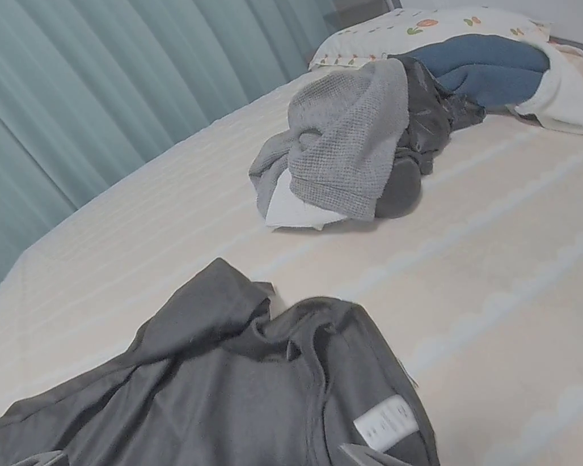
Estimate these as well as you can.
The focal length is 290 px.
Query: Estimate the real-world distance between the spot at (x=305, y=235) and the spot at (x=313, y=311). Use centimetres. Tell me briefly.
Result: Estimated: 12.5 cm.
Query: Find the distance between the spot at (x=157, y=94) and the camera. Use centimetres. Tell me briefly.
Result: I'd estimate 119.4 cm.
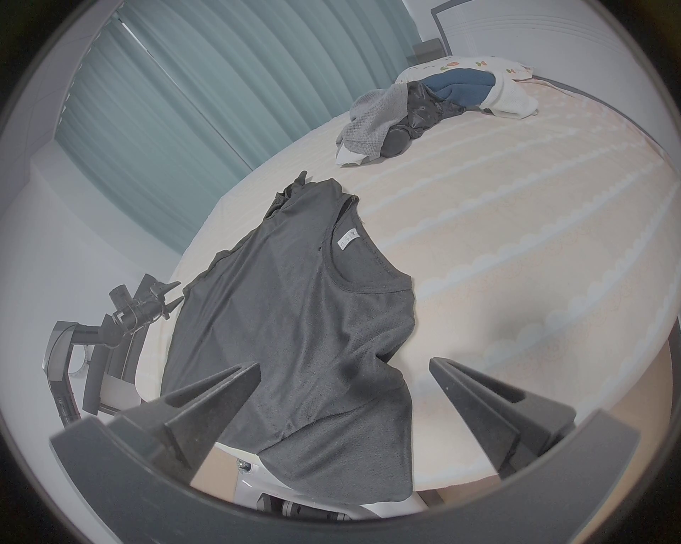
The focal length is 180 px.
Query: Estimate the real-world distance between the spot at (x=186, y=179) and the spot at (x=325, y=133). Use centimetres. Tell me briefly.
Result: Estimated: 154.6 cm.
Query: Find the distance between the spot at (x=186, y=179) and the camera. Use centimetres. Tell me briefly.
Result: I'd estimate 131.9 cm.
